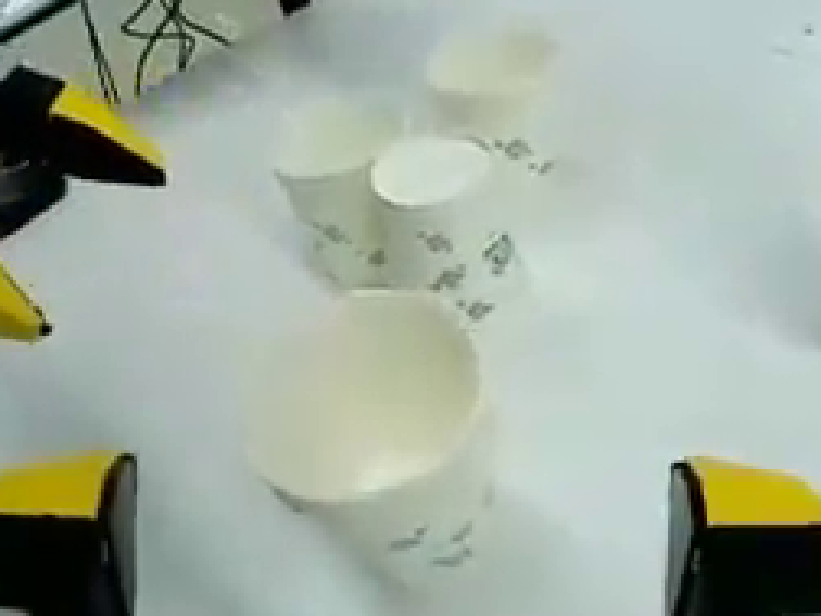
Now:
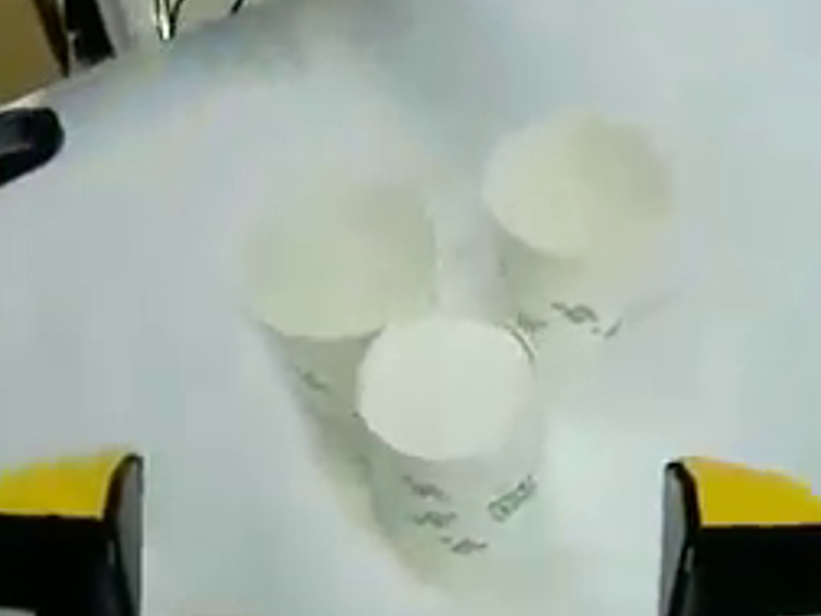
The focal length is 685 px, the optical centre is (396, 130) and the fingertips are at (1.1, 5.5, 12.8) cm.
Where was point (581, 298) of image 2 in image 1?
[516, 136]
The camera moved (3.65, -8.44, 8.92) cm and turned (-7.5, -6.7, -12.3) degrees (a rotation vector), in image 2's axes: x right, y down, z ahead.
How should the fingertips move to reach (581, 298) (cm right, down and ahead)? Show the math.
In image 1: (516, 136)
Lens distortion: small
Without the rotation = (516, 136) rotated by (7.5, 6.7, 12.3) degrees = (607, 81)
Shift in y = 81 − 298 = -217 px
Pixels from centre = 81 − 130 = -49 px
Depth = (focal length × move down − pixels from centre × move ahead) / shift = (685 × (-8.44) − (-49) × 8.92) / (-217) = (-5781.4 − (-437.08)) / (-217) = -5344.32 / (-217) = 24.6 cm
Right of the camera ≈ 7.0 cm
Down from the camera ≈ 6.3 cm
From the fingertips = (right, down, depth) − fingertips = (7.0, 6.3, 24.6) − (1.1, 5.5, 12.8) = (5.9, 0.8, 11.8) cm
Between the fingers? no
